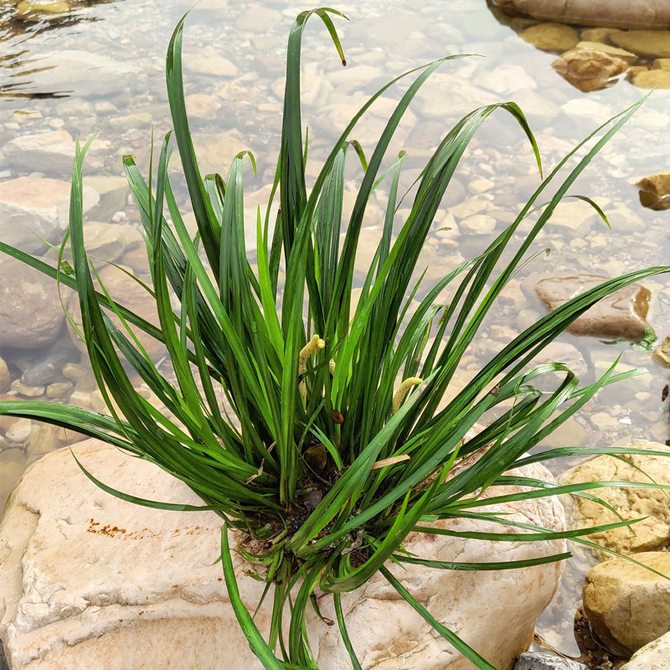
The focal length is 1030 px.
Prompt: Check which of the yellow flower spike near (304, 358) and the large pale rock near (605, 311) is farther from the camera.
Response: the large pale rock

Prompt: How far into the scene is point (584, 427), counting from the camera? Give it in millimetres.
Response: 908 mm

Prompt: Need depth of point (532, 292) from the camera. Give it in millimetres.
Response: 1038 mm

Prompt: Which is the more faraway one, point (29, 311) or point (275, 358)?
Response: point (29, 311)

